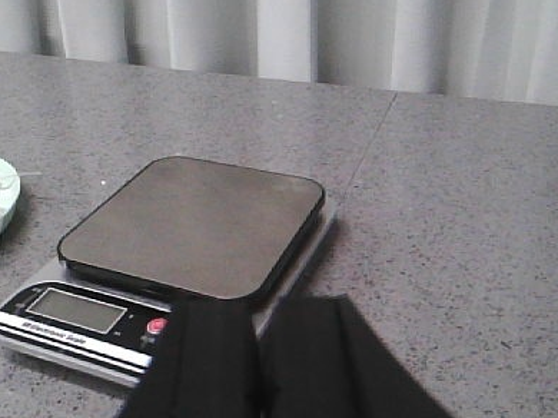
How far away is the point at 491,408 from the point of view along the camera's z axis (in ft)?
1.229

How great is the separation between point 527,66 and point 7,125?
51.7 cm

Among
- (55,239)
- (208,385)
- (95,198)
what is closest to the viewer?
(208,385)

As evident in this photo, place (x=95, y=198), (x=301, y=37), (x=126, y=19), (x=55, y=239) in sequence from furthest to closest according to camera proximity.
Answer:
(x=126, y=19) > (x=301, y=37) > (x=95, y=198) > (x=55, y=239)

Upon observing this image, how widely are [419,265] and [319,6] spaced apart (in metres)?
0.379

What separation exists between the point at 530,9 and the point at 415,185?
9.89 inches

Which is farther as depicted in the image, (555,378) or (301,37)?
(301,37)

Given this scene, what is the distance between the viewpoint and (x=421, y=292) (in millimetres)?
453

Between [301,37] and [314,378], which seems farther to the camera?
[301,37]

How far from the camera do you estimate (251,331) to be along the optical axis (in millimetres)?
100

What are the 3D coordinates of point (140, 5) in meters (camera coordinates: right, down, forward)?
(-0.167, -0.247, 0.835)

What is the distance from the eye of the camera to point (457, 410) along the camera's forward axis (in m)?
0.374

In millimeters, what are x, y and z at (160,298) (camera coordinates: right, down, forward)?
(-68, 52, 409)

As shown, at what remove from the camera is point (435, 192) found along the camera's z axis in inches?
21.92

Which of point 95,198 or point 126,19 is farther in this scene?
point 126,19

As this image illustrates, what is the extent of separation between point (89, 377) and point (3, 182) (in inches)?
8.54

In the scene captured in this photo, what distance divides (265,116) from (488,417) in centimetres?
38.9

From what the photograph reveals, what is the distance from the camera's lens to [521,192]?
1.823 feet

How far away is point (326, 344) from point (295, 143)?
0.540 meters

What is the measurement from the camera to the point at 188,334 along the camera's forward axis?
98 millimetres

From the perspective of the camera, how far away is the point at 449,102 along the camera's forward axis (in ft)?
2.320

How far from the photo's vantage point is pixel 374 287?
1.498 ft

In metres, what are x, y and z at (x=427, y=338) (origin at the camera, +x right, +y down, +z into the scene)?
(0.085, 0.074, 0.417)
